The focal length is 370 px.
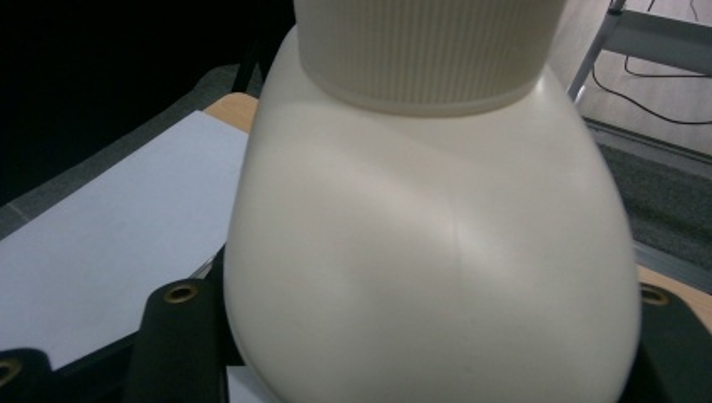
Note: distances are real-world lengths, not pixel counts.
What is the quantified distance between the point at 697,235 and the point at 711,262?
0.290 ft

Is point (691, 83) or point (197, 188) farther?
point (691, 83)

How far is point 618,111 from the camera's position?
1474 millimetres

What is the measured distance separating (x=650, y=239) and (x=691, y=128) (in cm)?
63.1

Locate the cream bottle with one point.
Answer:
[429,252]

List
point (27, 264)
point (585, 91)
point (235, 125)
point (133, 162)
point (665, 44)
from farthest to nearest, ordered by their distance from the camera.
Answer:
point (585, 91) > point (665, 44) > point (235, 125) > point (133, 162) > point (27, 264)

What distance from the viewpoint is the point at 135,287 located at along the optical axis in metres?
0.339

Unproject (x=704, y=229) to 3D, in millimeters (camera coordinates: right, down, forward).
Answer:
(1081, 87, 1123)

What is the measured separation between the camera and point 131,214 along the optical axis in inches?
15.52

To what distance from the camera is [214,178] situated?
42.5 centimetres

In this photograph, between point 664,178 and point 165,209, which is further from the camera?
point 664,178

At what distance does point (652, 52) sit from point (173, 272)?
162.1 centimetres

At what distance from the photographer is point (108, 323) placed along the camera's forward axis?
0.318 meters

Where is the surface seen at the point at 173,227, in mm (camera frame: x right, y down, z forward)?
(-191, 28, 383)

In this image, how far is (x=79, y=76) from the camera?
0.889 metres

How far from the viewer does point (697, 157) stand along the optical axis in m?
1.306

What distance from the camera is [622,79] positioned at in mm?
1605

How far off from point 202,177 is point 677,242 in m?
1.353
